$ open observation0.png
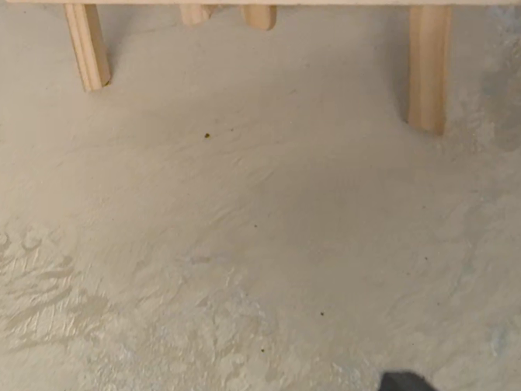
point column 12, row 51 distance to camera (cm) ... 33.5
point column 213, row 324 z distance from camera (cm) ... 25.3
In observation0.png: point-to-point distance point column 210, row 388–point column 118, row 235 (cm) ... 8.2
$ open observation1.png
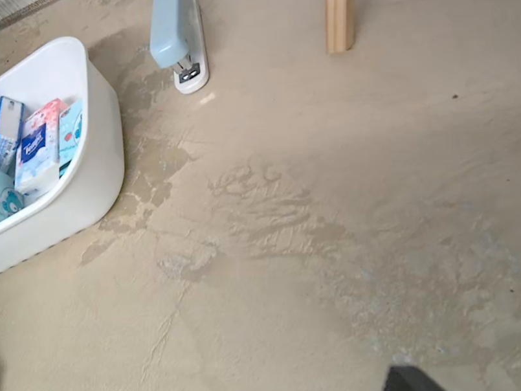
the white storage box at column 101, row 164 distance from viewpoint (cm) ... 31.4
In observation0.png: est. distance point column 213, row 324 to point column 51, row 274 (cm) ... 9.2
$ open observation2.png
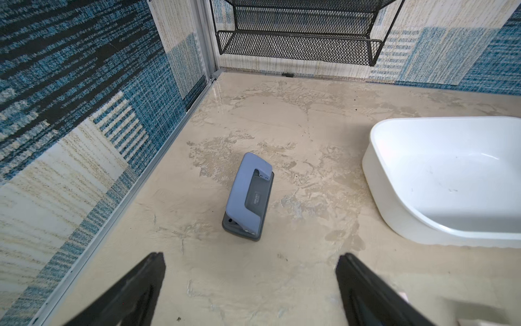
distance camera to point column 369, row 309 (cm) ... 7.6
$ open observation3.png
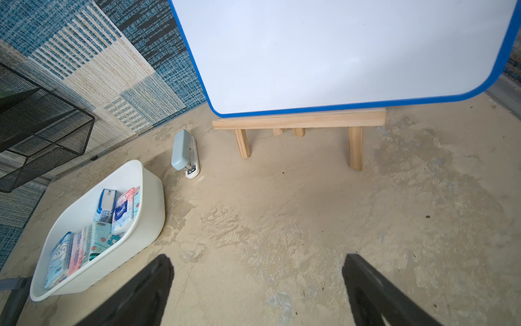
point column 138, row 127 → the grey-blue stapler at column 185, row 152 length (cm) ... 33.2
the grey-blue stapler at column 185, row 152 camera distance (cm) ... 35.3
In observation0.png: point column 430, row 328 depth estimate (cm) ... 24.2
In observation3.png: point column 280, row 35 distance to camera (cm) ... 18.8
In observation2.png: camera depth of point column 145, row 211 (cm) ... 27.9
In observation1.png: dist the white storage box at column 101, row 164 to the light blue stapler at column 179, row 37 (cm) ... 10.7
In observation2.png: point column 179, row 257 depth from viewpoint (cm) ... 23.6
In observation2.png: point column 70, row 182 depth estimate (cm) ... 27.0
